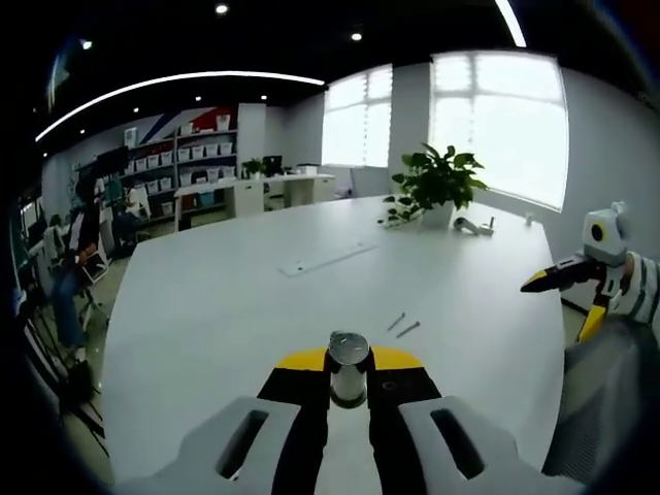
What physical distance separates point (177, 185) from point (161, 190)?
1.396 feet

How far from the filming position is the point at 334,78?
3438 millimetres

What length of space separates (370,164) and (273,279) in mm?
3382

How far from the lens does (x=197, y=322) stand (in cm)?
30.5

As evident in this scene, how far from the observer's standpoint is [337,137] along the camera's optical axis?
3850 mm

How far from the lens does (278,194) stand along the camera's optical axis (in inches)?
183.02

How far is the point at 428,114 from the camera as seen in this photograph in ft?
7.40

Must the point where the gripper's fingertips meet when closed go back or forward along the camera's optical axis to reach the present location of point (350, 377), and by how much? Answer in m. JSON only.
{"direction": "back", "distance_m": 0.018}

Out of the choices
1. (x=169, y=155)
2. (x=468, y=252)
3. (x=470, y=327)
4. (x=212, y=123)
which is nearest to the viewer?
(x=470, y=327)

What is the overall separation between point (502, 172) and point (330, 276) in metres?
2.44

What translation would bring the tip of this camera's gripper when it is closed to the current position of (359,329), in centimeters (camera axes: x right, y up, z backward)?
(1.9, -6.2, -21.4)

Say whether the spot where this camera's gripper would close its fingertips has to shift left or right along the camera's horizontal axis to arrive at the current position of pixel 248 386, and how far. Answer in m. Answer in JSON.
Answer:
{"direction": "left", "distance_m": 0.124}

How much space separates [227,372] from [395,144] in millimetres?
3185

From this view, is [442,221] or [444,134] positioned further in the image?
[444,134]

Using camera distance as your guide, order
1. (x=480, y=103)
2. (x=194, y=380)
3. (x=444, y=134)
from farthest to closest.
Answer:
1. (x=444, y=134)
2. (x=480, y=103)
3. (x=194, y=380)

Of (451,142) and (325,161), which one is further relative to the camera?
(325,161)

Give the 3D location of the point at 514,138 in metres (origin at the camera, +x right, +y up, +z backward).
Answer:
(1.840, 1.240, -1.606)

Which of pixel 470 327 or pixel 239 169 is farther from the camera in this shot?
pixel 239 169

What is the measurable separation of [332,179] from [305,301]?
3.21 metres

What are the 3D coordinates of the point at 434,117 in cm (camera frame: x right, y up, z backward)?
(115.2, 174.2, -225.4)

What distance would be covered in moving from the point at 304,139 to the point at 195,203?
2928 mm

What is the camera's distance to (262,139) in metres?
4.69

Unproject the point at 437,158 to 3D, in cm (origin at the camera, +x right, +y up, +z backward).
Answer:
(39.5, 40.1, -81.2)

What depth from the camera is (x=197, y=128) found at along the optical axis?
3539 millimetres

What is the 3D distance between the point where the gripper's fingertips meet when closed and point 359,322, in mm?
238

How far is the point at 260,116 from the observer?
4.46 m

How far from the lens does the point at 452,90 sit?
6.337 feet
